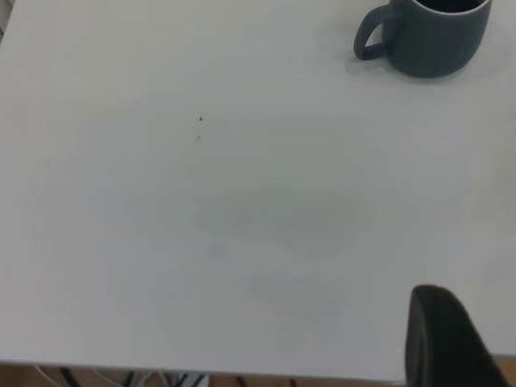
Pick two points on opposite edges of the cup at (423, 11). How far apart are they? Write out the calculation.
Real size ≈ 9.0 cm
Edges: (390, 0), (484, 31)
Size in the image = sqrt((484 - 390)^2 + (31 - 0)^2) = 99 px
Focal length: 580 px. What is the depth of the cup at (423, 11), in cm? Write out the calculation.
Distance from the camera = focal length * real size / size in the image = 580 * 9.0 / 99 = 52.7 cm
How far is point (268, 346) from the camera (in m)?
0.456
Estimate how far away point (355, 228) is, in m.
0.496
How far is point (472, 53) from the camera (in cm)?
55.2
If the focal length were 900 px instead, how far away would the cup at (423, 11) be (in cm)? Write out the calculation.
Distance from the camera = focal length * real size / size in the image = 900 * 9.0 / 99 = 81.8 cm
